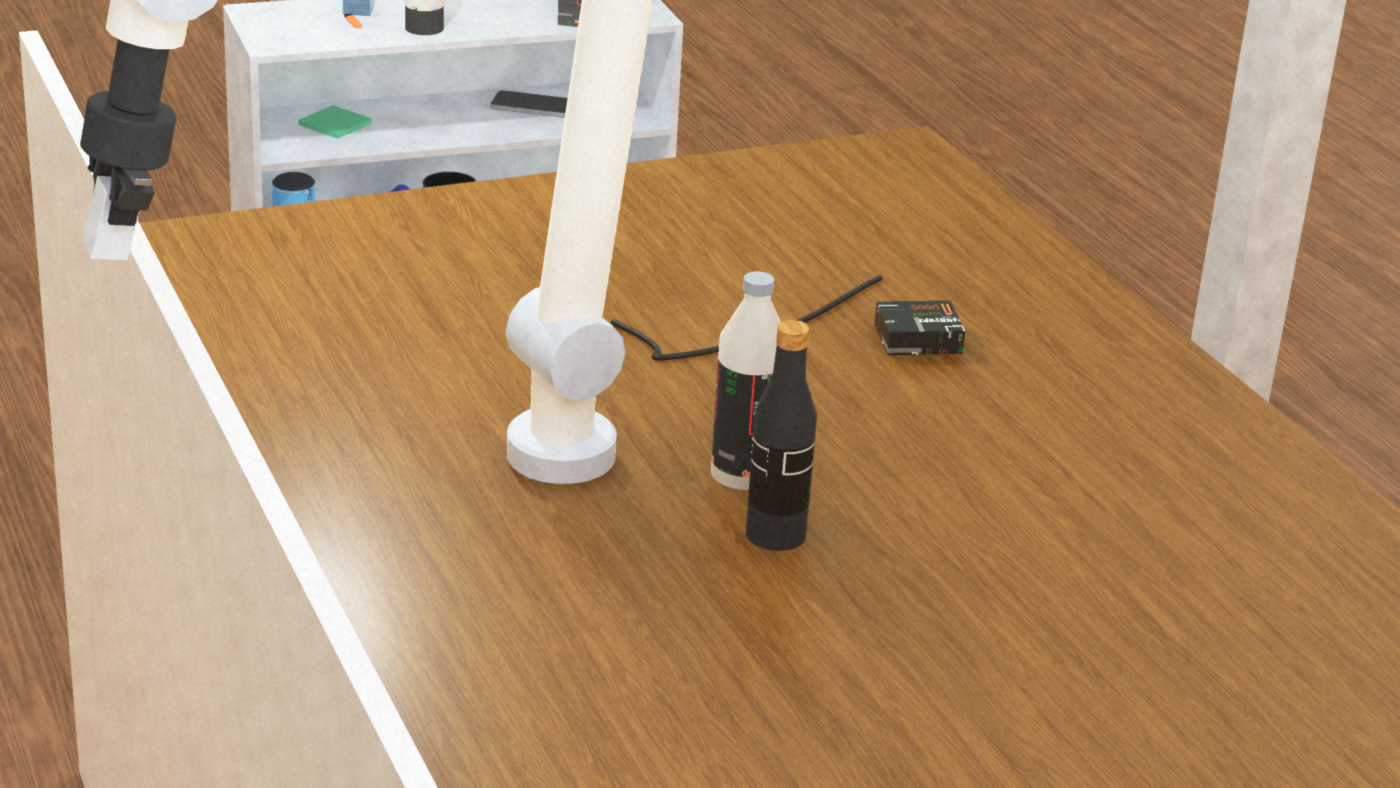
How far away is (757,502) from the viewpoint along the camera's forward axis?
2.406 meters

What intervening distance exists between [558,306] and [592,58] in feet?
0.839

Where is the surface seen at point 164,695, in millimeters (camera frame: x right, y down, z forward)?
(-555, 312, 2569)

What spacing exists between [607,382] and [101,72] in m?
3.301

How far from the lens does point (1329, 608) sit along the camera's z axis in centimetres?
238.8

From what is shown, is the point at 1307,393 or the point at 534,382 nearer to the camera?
the point at 534,382

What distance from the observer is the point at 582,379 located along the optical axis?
2.459 meters

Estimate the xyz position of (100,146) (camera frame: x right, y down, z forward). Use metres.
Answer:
(-0.504, -0.208, 2.084)

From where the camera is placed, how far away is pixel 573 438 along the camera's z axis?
8.221ft

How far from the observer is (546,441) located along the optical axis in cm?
250.9

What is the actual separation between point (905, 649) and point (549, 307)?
49.1 cm

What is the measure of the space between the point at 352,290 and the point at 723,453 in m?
0.576

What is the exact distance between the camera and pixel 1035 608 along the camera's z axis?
235.9 cm

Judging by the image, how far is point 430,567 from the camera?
7.750 ft

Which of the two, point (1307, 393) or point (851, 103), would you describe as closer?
point (1307, 393)

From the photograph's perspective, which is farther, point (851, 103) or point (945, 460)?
point (851, 103)

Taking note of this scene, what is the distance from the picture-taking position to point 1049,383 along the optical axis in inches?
108.44

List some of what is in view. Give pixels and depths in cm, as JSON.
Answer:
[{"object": "box", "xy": [919, 327], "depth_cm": 278.8}]
